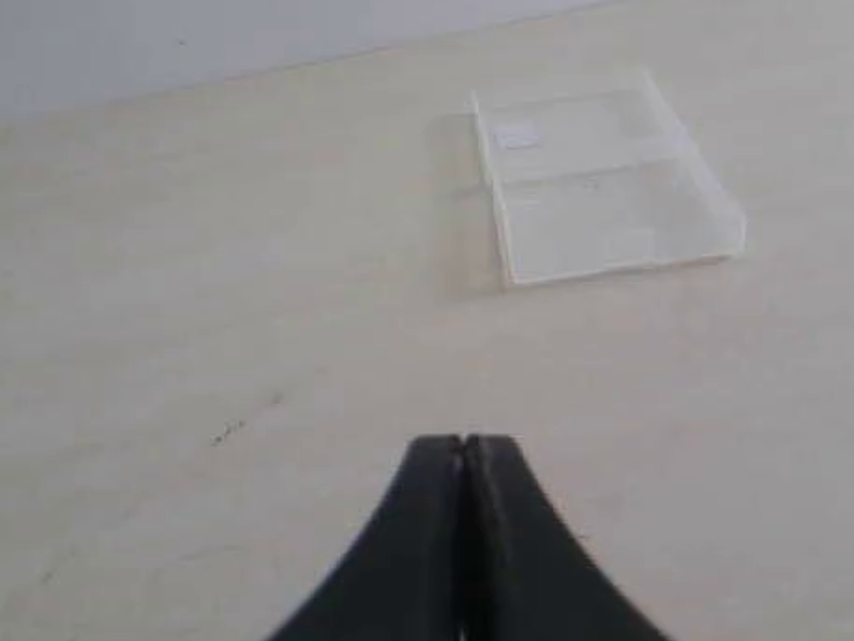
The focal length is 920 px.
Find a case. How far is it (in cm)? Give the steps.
Pixel: (598, 187)
Opposite edges: (490, 193), (702, 158)
Span in pixels = sqrt((702 - 490)^2 + (193 - 158)^2) = 215 px
Physical span ≈ 11.7 cm
Depth = focal length * physical span / span in pixels = 920 * 11.7 / 215 = 50.1 cm
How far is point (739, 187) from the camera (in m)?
0.47
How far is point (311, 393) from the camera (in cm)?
38.8
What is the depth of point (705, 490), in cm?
32.4
